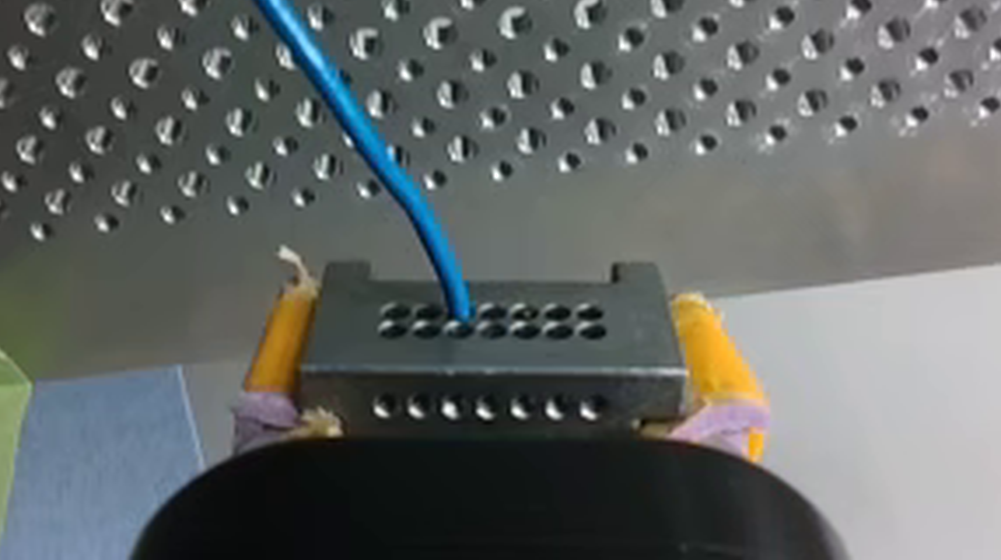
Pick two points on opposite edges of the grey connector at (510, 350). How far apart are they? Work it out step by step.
Actual span ~ 4.0 cm
Edge pixels: (302, 350), (680, 350)
Span in the image = 680 - 302 = 378 px
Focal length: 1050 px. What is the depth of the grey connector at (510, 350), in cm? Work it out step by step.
Depth = focal length * actual span / span in the image = 1050 * 4.0 / 378 = 11.1 cm
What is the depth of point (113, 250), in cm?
32.6
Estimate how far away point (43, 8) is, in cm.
27.3
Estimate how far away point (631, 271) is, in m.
0.127
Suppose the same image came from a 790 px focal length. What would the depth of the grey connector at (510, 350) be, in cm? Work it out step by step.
Depth = focal length * actual span / span in the image = 790 * 4.0 / 378 = 8.4 cm
